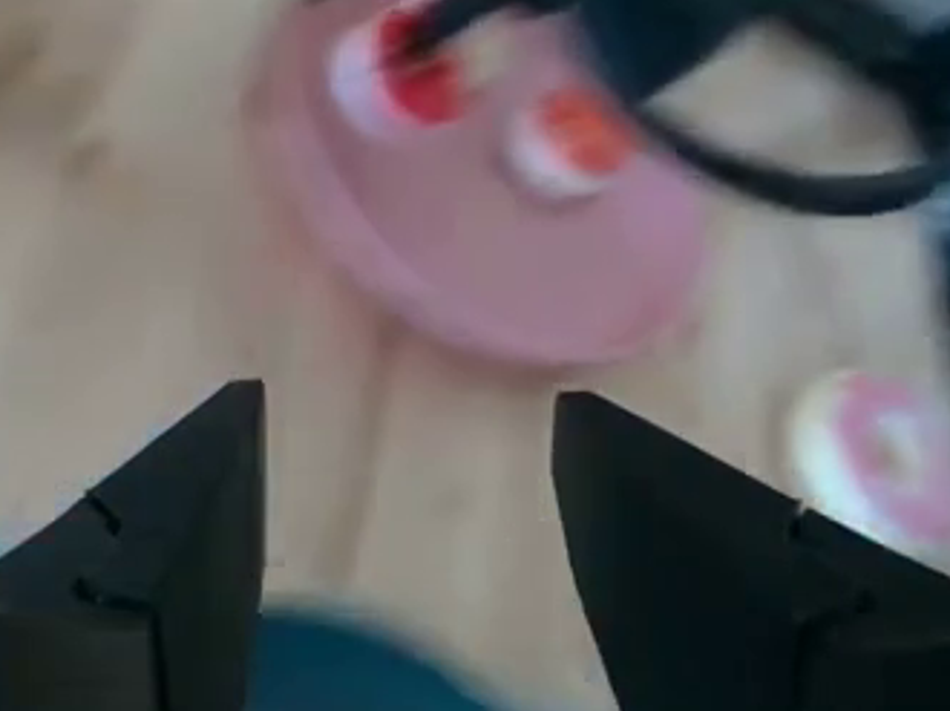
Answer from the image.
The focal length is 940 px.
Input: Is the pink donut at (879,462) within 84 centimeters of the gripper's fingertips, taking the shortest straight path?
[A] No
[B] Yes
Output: [B]
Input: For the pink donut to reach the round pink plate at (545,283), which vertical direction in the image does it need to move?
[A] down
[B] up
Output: [B]
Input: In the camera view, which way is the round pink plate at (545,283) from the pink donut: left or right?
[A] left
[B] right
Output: [A]
